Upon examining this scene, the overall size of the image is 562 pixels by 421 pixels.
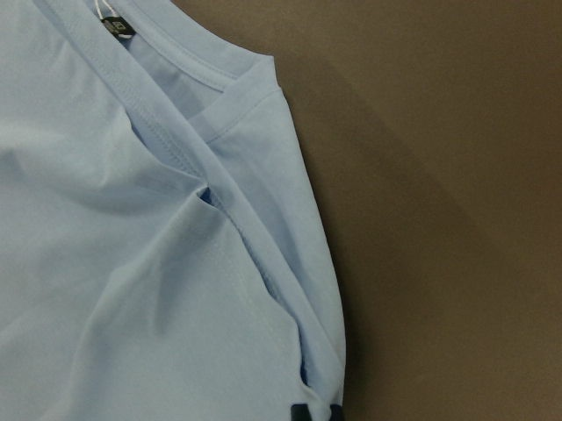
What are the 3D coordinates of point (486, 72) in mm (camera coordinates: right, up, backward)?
(98, 66, -196)

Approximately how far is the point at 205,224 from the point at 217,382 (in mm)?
77

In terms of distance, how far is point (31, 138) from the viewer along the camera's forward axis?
232 millimetres

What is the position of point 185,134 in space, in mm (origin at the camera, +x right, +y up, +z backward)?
(-52, 40, -219)

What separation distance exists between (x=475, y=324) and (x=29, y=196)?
0.813ft

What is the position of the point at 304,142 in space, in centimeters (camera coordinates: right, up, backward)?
(1.1, 3.4, -21.0)

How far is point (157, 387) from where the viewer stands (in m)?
0.205

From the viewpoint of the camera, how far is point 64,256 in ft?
0.736

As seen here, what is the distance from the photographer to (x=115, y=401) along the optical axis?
0.211 meters

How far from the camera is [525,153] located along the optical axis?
0.192 m

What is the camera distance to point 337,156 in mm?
207

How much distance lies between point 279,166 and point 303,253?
4.7 cm

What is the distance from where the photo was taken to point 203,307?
0.203 metres

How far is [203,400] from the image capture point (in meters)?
0.196

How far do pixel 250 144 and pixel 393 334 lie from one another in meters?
0.120

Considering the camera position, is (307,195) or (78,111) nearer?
(307,195)

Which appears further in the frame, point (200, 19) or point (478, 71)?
point (200, 19)

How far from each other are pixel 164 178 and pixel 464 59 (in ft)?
0.537

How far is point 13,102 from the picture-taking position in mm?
237

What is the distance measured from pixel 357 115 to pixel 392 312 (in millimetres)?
100

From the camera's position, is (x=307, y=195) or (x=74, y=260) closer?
(x=307, y=195)
